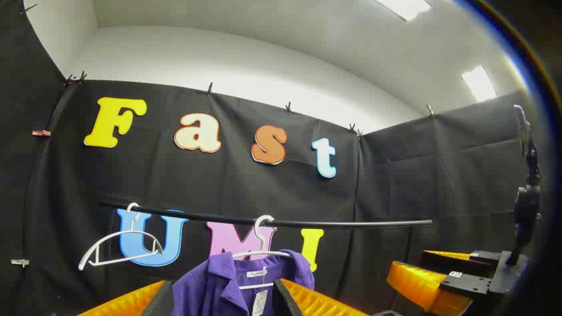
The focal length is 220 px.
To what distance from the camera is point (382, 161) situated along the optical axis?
1258 millimetres

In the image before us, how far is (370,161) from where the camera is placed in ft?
4.434

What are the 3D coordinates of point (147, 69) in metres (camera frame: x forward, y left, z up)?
(1.244, 0.916, 0.800)

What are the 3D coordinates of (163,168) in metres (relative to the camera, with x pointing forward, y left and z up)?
(0.866, 0.532, -0.044)

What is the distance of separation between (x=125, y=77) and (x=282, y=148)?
1226mm

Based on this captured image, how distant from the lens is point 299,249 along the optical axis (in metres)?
1.022

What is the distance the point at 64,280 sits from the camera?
0.422m

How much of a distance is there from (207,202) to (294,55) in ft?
5.772

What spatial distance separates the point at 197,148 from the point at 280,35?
1.582 meters

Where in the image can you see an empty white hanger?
[117,250]

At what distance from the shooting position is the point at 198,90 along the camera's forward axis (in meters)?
1.118

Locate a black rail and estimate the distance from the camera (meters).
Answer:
(345, 224), 0.440 meters

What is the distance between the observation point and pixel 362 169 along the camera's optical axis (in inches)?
54.67

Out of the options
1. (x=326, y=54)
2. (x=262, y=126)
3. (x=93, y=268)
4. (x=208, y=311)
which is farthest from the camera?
(x=326, y=54)

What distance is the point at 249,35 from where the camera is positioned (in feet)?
5.845

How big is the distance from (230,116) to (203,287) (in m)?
0.993

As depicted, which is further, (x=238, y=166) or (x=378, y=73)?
(x=378, y=73)

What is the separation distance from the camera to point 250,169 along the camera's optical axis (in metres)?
1.071

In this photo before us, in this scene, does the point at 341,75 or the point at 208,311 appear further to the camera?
the point at 341,75
